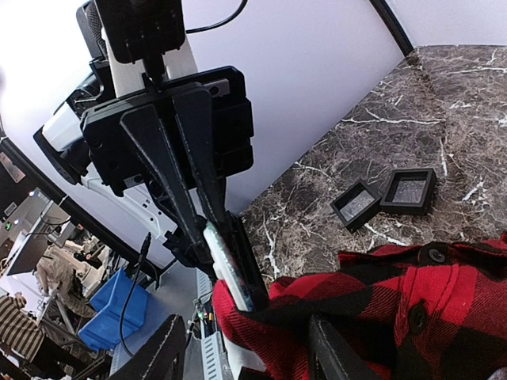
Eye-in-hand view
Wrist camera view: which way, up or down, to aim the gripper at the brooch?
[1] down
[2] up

2

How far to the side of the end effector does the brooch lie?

0.6 cm left

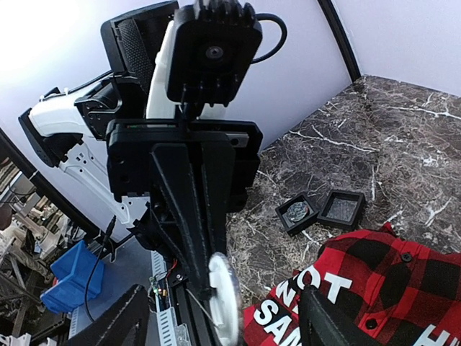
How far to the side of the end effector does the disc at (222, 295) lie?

0.1 cm left

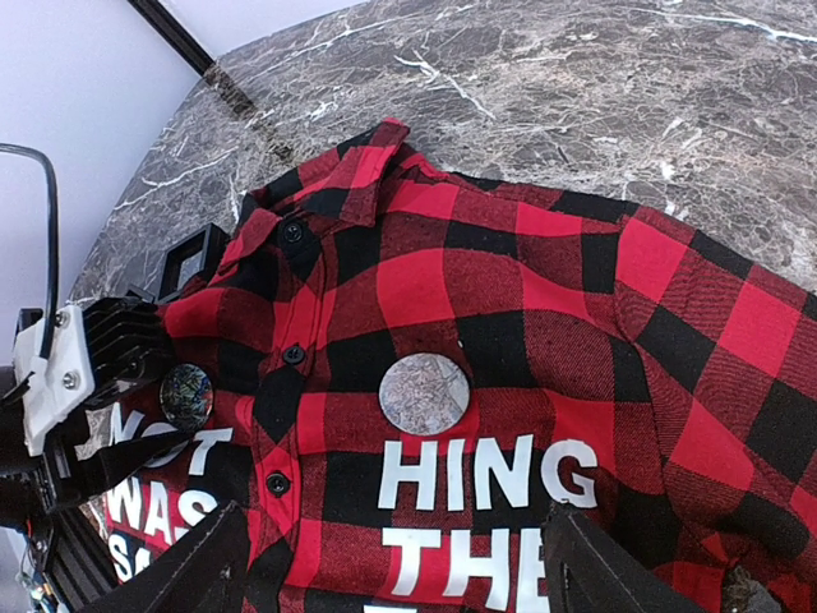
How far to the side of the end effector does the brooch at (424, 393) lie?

1.3 cm right

